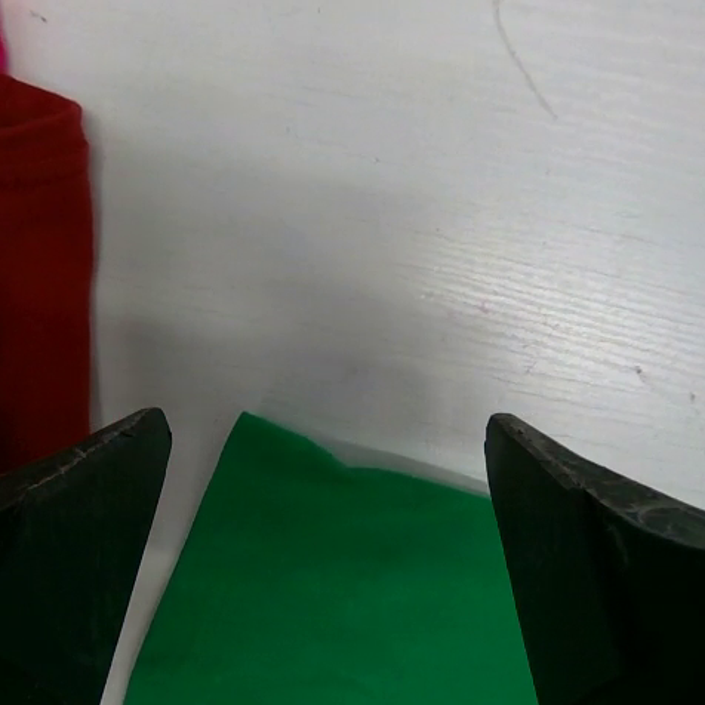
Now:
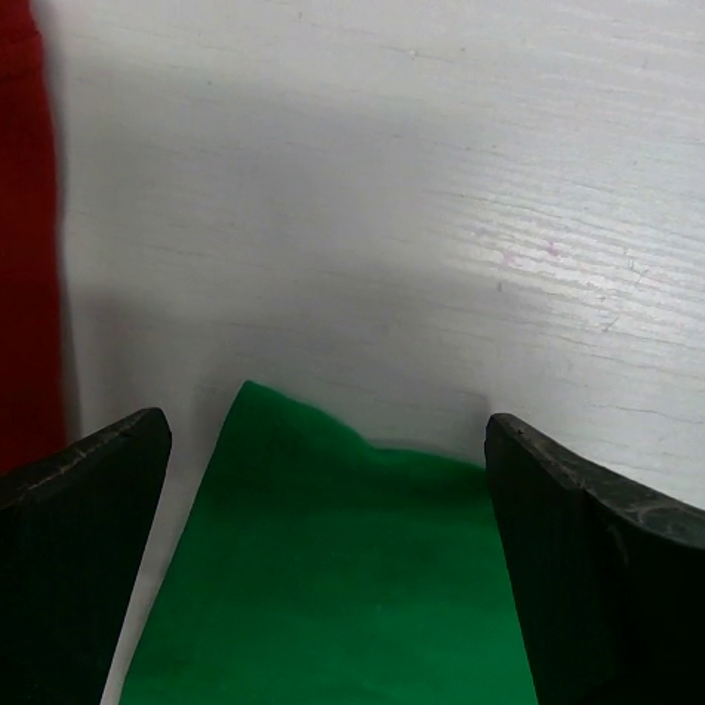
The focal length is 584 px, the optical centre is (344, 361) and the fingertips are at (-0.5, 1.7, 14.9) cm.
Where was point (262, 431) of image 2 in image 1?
[255, 453]
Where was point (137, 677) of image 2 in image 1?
[141, 671]
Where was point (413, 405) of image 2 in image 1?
[380, 432]
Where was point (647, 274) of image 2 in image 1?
[558, 328]
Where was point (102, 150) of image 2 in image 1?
[131, 229]
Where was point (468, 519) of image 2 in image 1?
[429, 527]
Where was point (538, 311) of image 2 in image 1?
[475, 356]
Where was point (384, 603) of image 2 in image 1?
[358, 599]
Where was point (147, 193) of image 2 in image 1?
[165, 262]
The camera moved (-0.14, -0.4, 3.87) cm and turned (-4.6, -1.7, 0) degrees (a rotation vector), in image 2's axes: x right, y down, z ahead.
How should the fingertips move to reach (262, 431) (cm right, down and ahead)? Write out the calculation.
In image 1: (255, 453)
Lens distortion: small
Corrected for the turn = (255, 453) rotated by (4.6, 1.7, 0) degrees = (273, 405)
Parallax in y = 405 - 431 = -26 px
Pixels from centre = 405 - 361 = 44 px
Depth = (focal length * move down - pixels from centre * move ahead) / parallax = (584 * (-0.4) - 44 * 3.87) / (-26) = (-233.6 - 170.28) / (-26) = -403.88 / (-26) = 15.5 cm
Right of the camera = (x - centre x) * depth / focal length = (262 - 344) * 15.5 / 584 = -2.2 cm
Down from the camera = (y - centre y) * depth / focal length = (431 - 361) * 15.5 / 584 = 1.9 cm
Offset = (right, down, depth) - fingertips = (-2.2, 1.9, 15.5) - (-0.5, 1.7, 14.9) = (-1.7, 0.2, 0.6) cm
Is that point where the fingertips would close? yes
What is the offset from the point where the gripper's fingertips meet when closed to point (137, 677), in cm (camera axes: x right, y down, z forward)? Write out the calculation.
In image 1: (141, 671)
Lens distortion: small
Corrected for the turn = (141, 671) rotated by (4.6, 1.7, 0) degrees = (167, 611)
Parallax in y = 611 - 677 = -66 px
Pixels from centre = 611 - 361 = 250 px
Depth = (focal length * move down - pixels from centre * move ahead) / parallax = (584 * (-0.4) - 250 * 3.87) / (-66) = (-233.6 - 967.5) / (-66) = -1201.1 / (-66) = 18.2 cm
Right of the camera ≈ -6.5 cm
Down from the camera ≈ 10.0 cm
Offset = (right, down, depth) - fingertips = (-6.5, 10.0, 18.2) - (-0.5, 1.7, 14.9) = (-6.0, 8.3, 3.3) cm
Is that point where the fingertips would close? no
